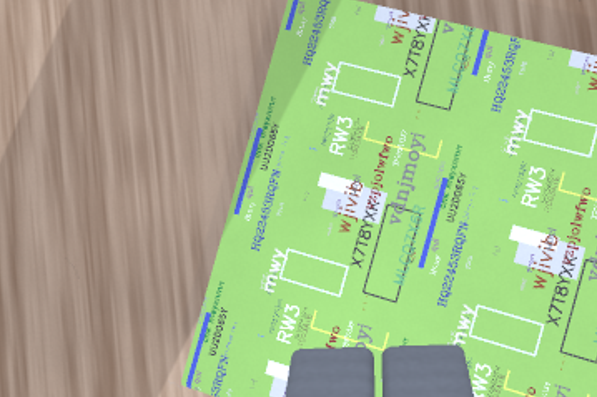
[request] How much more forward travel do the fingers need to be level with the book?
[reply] 3.7 inches
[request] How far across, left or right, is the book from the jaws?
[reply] right by 2.1 inches
